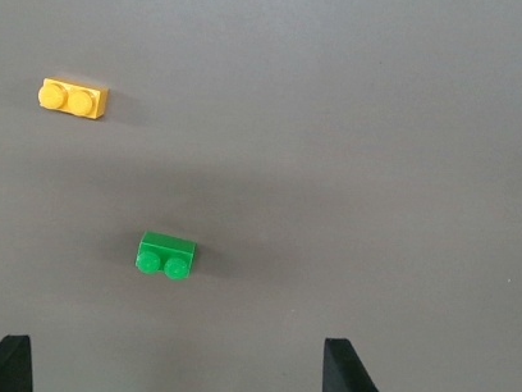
Is the gripper situated to the left of the green two-stud brick at (163, 253)? (yes/no) Answer: No
quick one: does the yellow block at (77, 99) move right or left to get to the green two-stud brick at (163, 253)? Answer: right
Against the yellow block at (77, 99), is the green two-stud brick at (163, 253) down or up in the picture? Answer: down
